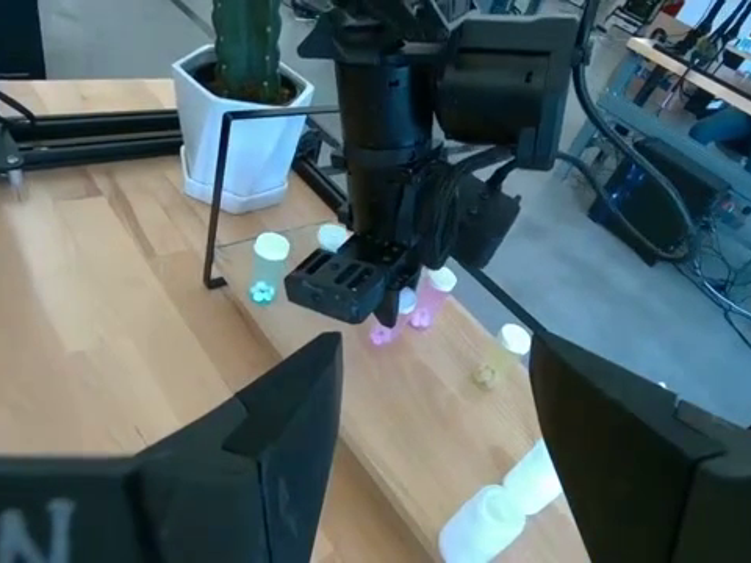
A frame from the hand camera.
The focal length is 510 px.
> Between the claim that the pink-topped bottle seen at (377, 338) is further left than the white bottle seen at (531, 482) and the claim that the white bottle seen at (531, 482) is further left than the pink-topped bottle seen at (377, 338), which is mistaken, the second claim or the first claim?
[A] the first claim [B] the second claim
B
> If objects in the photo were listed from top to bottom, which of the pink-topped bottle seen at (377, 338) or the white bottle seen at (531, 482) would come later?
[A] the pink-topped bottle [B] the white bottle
B
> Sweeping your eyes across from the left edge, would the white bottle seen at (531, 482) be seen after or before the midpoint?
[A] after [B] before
A
